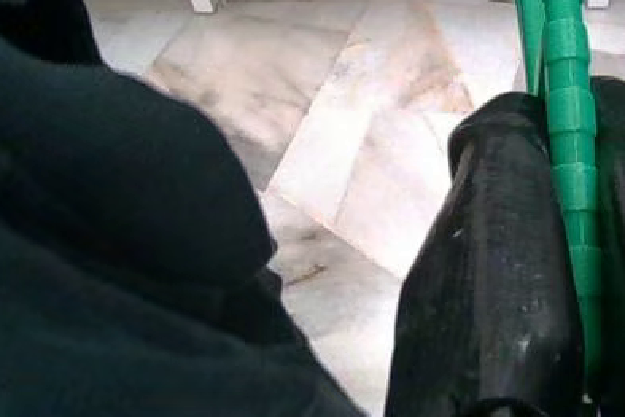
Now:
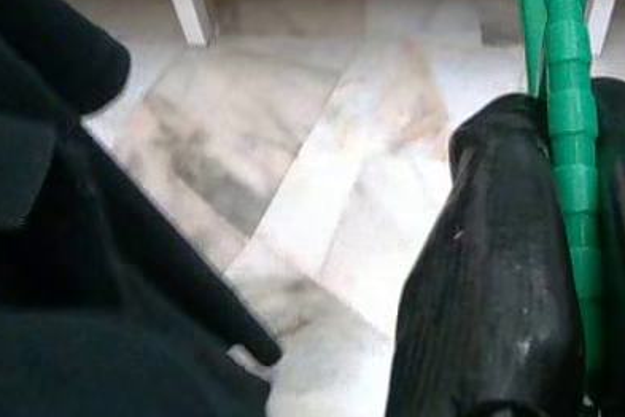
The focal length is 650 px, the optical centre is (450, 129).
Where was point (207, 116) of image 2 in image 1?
[216, 79]
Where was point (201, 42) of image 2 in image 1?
[208, 9]
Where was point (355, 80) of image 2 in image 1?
[362, 39]
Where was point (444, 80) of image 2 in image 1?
[451, 36]
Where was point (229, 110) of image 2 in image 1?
[238, 72]
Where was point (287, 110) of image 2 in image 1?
[295, 70]
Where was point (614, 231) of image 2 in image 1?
on the gripper
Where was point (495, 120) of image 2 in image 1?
on the gripper
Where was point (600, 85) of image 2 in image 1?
on the gripper
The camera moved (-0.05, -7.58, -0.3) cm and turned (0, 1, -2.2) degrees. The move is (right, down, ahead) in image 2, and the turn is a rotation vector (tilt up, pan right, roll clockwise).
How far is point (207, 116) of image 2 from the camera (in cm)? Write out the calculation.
Match in image 1: (216, 79)
Lens distortion: small
Corrected for the turn = (216, 79) rotated by (0, -1, 2.2) degrees = (205, 69)
Disparity in y = 69 - 116 = -47 px
Pixels from centre = 69 - 129 = -60 px
Depth = (focal length * move down - pixels from centre * move ahead) / disparity = (650 * (-7.58) - (-60) * (-0.3)) / (-47) = (-4927 - 18) / (-47) = -4945 / (-47) = 105.2 cm
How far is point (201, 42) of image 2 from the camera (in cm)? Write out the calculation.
Match in image 1: (208, 9)
Lens distortion: small
Corrected for the turn = (208, 9) rotated by (0, -1, 2.2) degrees = (200, -1)
Disparity in y = -1 - 42 = -43 px
Pixels from centre = -1 - 129 = -130 px
Depth = (focal length * move down - pixels from centre * move ahead) / disparity = (650 * (-7.58) - (-130) * (-0.3)) / (-43) = (-4927 - 39) / (-43) = -4966 / (-43) = 115.5 cm
